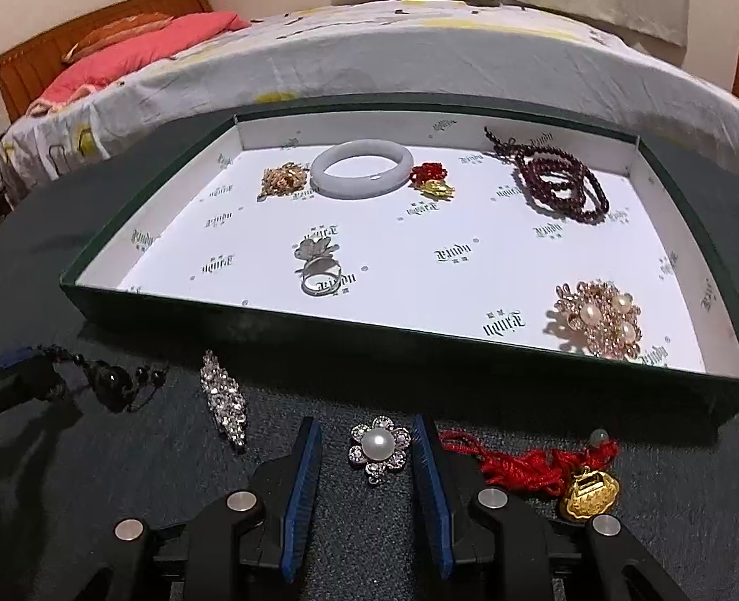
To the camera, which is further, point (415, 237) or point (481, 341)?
point (415, 237)

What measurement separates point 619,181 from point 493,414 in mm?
217

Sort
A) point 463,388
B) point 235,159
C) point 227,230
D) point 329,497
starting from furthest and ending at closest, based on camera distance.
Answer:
1. point 235,159
2. point 227,230
3. point 463,388
4. point 329,497

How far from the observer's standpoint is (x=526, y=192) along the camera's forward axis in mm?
221

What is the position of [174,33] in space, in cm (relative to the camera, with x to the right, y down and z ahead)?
(-72.3, -102.8, 103.8)

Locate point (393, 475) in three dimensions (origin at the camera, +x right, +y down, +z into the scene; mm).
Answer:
(8, 57, 116)

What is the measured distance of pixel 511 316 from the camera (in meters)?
0.154

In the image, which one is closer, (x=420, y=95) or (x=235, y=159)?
(x=235, y=159)

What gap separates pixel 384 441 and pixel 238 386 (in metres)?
0.064

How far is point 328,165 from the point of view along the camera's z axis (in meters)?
0.261

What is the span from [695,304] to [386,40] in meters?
0.475

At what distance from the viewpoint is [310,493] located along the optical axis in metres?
0.085

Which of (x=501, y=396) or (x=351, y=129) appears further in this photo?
(x=351, y=129)

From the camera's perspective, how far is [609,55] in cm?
33.5

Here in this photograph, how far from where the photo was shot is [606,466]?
3.92 inches

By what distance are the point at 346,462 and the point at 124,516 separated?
0.092 meters

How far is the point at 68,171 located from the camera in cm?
74.3

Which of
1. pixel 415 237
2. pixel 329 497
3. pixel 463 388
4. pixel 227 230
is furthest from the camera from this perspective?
pixel 227 230

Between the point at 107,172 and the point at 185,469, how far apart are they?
41.1 cm

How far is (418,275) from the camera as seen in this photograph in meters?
0.177

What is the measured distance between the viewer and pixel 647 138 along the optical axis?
343 mm

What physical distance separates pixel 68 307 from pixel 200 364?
137mm

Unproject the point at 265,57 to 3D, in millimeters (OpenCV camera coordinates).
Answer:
(-158, -380, 489)
